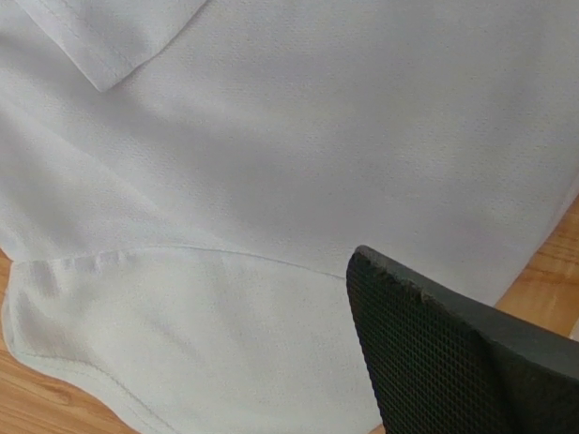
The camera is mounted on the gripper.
The picture puts the sleeve at column 201, row 367 at a depth of 26.3 cm.
The spot at pixel column 312, row 74 sits 20.9 cm from the camera.
From the lens, the spot at pixel column 453, row 287 is about 22.6 cm away.
Of the spot at pixel column 454, row 206 and the spot at pixel column 145, row 391, the one nearer the lens is the spot at pixel column 454, row 206.
In this image, the depth of the spot at pixel column 7, row 255 is roughly 26.6 cm.
The distance between the lens and the spot at pixel column 480, row 42 is 19.6 cm.
